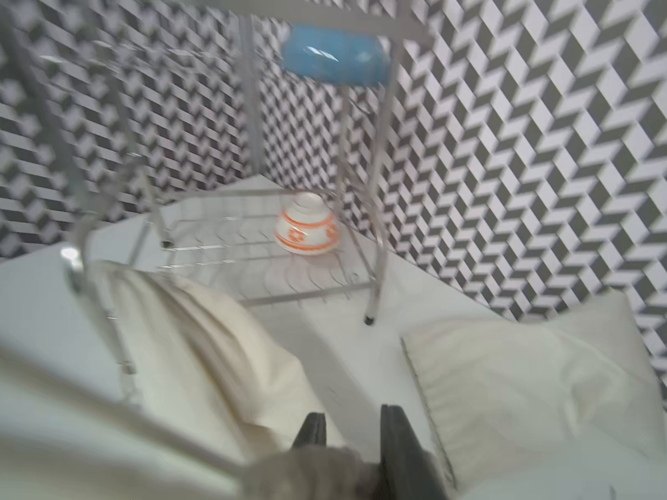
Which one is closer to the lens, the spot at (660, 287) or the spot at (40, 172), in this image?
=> The spot at (660, 287).
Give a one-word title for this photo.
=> Dishrack
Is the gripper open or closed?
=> The gripper is open, with a gap between its dark fingertips.
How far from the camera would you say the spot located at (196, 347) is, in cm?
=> 19 cm.
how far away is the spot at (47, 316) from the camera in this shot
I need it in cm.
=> 39 cm.
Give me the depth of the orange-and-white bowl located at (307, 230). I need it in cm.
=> 45 cm.
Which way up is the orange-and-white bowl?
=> Upside down
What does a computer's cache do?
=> It keeps frequently used data close at hand so it can be accessed faster.
